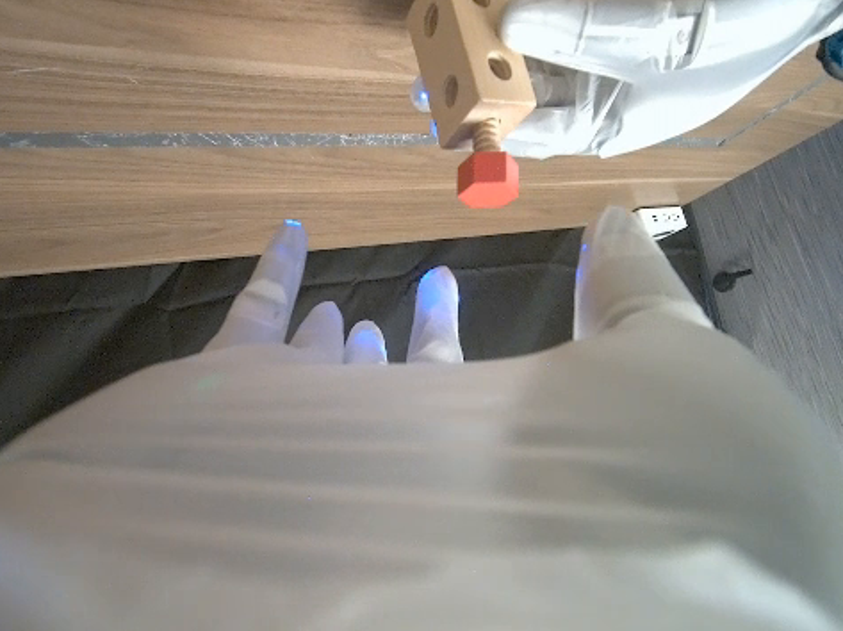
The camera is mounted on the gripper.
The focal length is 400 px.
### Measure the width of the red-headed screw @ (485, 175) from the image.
~0.021 m

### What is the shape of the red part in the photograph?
The red part is hexagonal.

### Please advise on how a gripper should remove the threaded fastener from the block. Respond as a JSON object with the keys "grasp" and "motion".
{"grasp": "Hold the block steady with one hand and grip opposite flat sides of the fastener's head with the other.", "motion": "Rotate the head, typically counterclockwise, until the thread is free, and then draw it straight out of the hole."}

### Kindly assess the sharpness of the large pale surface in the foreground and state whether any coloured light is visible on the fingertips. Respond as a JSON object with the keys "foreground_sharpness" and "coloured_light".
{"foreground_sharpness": "soft and blurred", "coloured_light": "blue light is visible on several fingertips"}

